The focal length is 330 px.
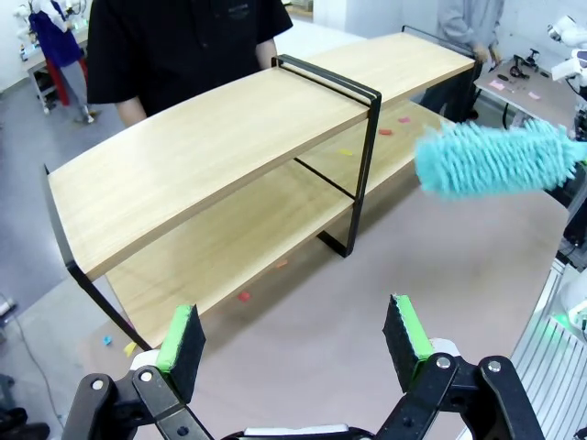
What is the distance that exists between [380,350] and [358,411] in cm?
11.7

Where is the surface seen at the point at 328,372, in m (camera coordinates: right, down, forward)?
(0.060, 0.249, 0.522)

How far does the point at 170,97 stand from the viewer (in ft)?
2.25

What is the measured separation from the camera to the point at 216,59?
2.250ft

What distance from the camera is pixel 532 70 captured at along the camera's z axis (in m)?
2.00

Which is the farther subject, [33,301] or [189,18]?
[33,301]

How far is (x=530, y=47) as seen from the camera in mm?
2204

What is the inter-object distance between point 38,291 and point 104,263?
1.85 metres

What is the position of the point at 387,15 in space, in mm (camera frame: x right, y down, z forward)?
(644, -1435, 1897)

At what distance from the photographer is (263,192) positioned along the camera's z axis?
57.1 cm

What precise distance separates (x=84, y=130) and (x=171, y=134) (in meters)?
3.02

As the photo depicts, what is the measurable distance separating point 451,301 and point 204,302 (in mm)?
471

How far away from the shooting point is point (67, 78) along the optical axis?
7.156 ft

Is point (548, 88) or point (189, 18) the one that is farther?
point (548, 88)

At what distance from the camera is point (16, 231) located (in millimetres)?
1803

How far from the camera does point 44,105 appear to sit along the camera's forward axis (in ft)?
9.48

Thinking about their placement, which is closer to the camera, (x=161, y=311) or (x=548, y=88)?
(x=161, y=311)

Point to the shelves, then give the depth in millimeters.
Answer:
[212, 148], 363 millimeters
